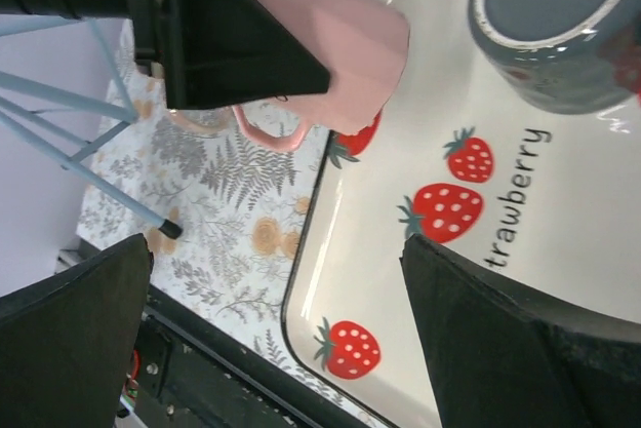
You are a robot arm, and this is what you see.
Q1. What advance is still needed to bring the fingertips level with the strawberry tray seen at <562, 197>? Give it in cm. Roughly is fine. Just the number.
A1. 9

Q2. Could you work out how far sideways the hand needs to shift to line up with the strawberry tray seen at <562, 197>? Give it in cm. Roughly is fine. Just the number. Positive means right.
A2. 18

Q3. Forward gap along the gripper's pointing direction between gripper tips and the mug seen at <583, 25>? Give it in cm. Roughly is fine. Just the number.
A3. 11

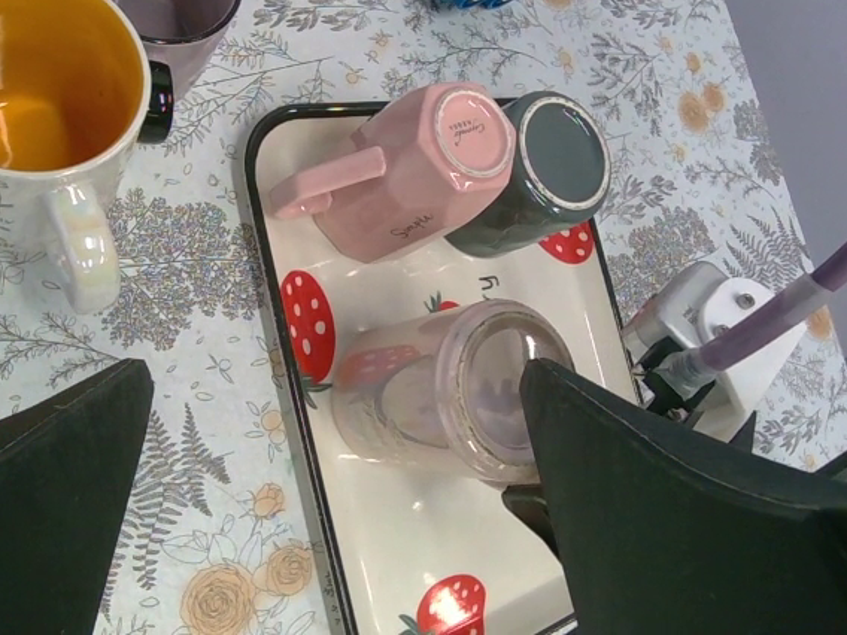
Q4. What advance is still needed to bring the fingertips level with the pink mug seen at <391, 194>? Give it in cm. Roughly is fine. Just the number.
A4. 17

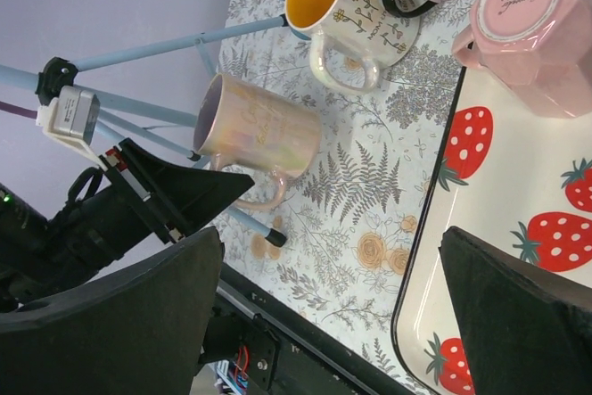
Q5. What advance is still needed to bring the fingertips level with the pink mug seen at <540, 30>? Give it in cm. Roughly is fine. Just the number.
A5. 12

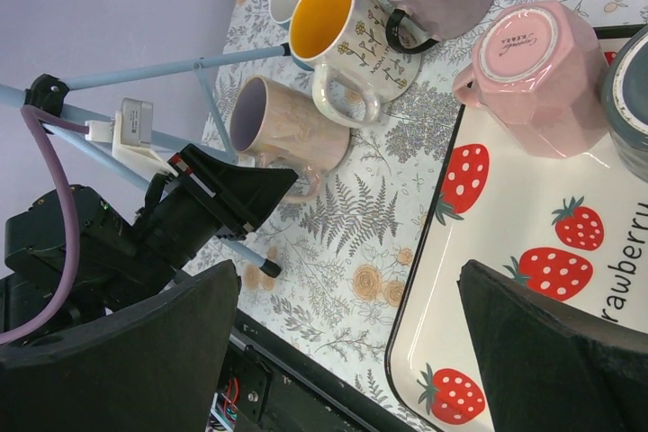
Q6. What advance is still needed to bring the fingertips level with the strawberry tray seen at <612, 243>? Give it in cm. Roughly is fine. Just the number.
A6. 9

